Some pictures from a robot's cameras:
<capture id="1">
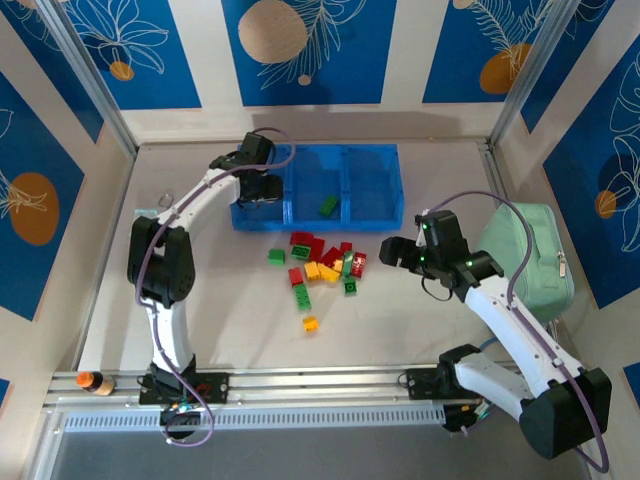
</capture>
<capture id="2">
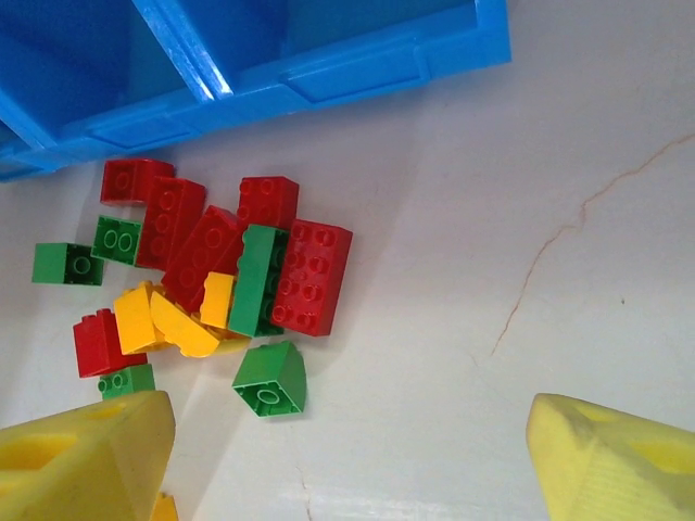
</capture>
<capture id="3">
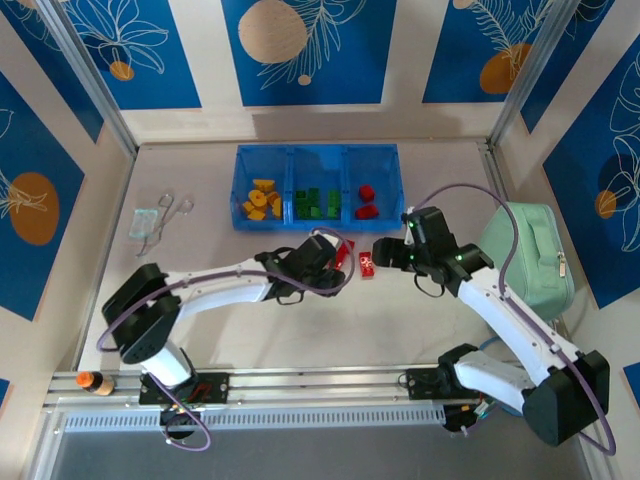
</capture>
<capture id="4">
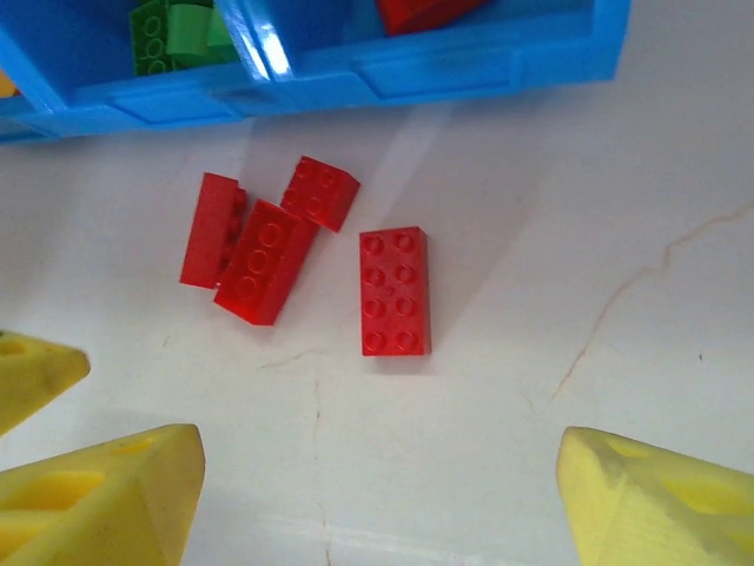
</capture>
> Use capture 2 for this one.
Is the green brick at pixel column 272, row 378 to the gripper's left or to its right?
I'm going with left.
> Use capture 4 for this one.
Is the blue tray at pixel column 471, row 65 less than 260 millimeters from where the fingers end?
yep
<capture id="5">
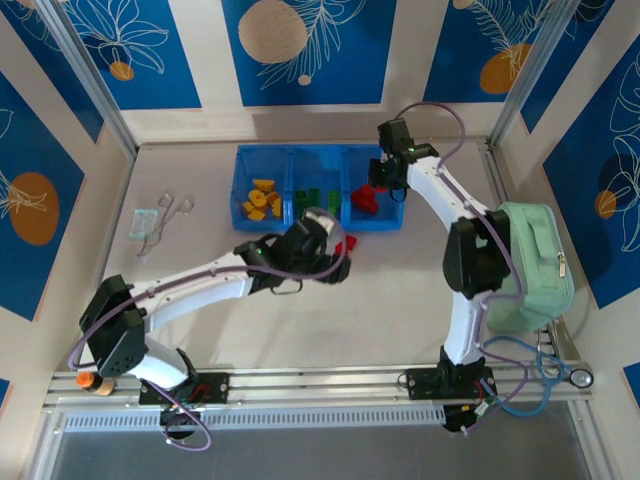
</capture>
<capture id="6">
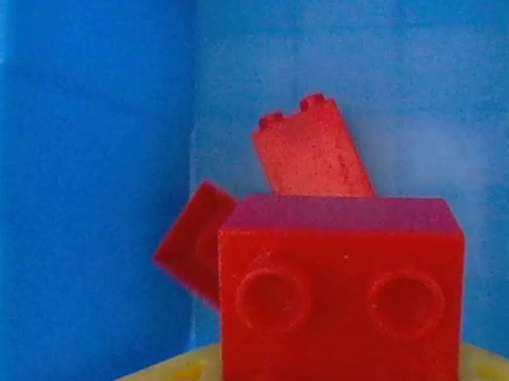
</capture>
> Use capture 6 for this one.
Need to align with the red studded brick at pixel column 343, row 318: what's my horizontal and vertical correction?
The move is 0 millimeters right and 24 millimeters up.
